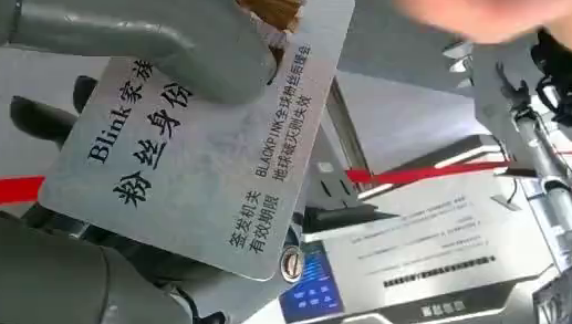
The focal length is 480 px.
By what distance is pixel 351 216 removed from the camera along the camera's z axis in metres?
1.24

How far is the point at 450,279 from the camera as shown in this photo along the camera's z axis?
8.18 metres

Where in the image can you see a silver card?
(208,153)

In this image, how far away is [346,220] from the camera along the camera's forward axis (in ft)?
3.94

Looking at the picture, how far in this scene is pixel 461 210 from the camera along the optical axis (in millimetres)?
8085

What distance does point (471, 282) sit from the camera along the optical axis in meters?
8.04

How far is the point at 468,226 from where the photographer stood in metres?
8.05

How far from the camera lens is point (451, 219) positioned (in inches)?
320.91
